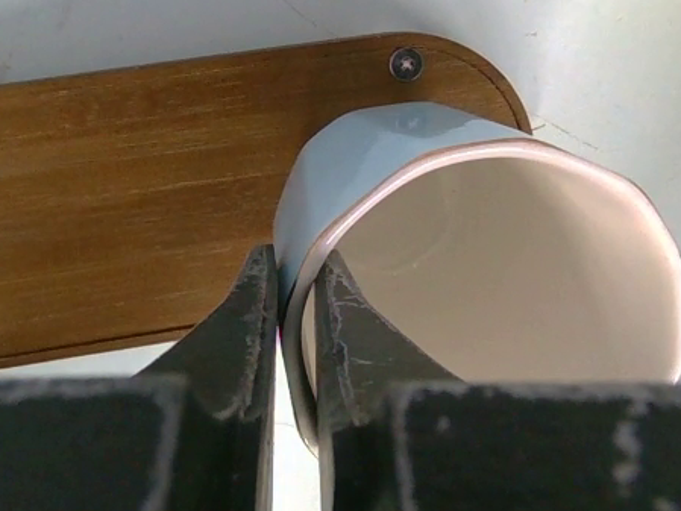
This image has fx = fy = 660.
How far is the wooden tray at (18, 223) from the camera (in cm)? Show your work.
True size ≈ 9.9 cm
Edges: (75, 76), (112, 347)
Size in pixels = √((112 − 75)² + (347 − 76)²) = 274 px
Depth = focal length × true size / size in pixels = 660 × 9.9 / 274 = 23.8 cm
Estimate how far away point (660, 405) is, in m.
0.033
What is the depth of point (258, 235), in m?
0.235
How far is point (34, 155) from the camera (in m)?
0.219
